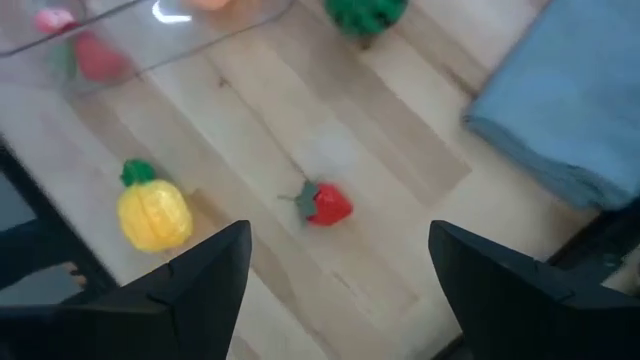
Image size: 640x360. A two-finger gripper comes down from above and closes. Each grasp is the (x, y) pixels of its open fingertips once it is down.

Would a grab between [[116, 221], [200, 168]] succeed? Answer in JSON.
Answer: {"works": true}

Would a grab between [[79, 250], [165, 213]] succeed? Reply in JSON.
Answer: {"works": false, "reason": "finger_hits_object"}

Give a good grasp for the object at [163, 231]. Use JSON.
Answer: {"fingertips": [[132, 154], [182, 252]]}

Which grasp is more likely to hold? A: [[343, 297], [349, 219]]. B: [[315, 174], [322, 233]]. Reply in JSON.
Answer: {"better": "B", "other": "finger_hits_object"}

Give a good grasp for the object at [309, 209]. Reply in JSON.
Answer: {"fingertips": [[322, 236], [330, 170]]}

